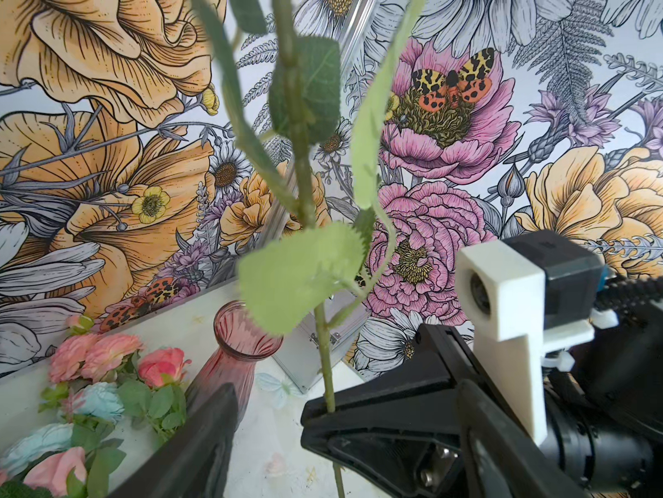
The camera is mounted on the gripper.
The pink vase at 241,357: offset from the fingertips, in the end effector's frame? left 5.6 in, down 8.1 in, forward 7.9 in
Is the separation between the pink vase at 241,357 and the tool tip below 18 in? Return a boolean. true
